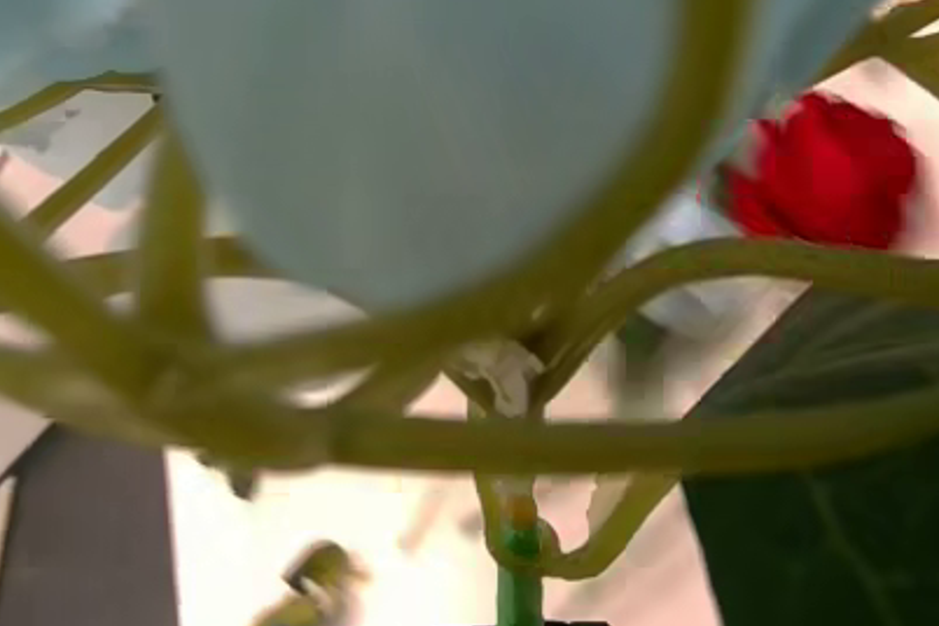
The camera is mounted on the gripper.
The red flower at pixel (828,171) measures 6.9 centimeters across.
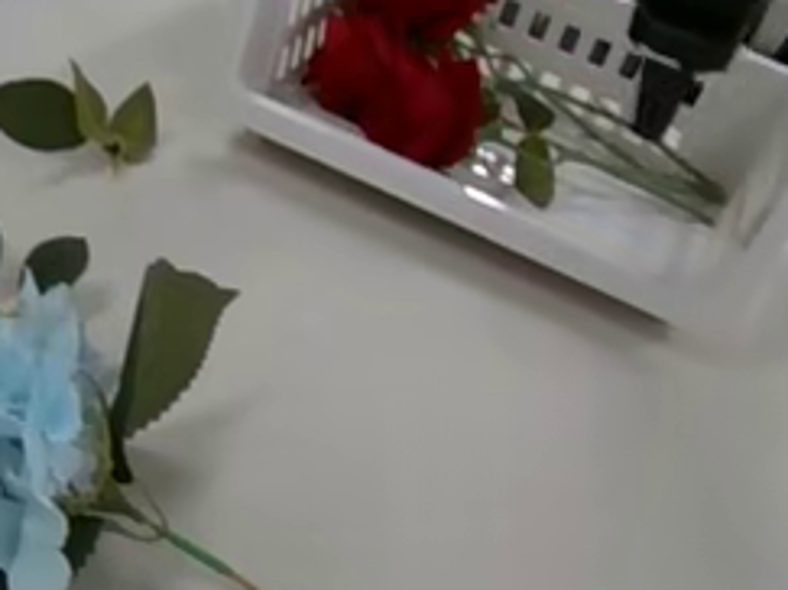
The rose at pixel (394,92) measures 6.4 centimeters across.
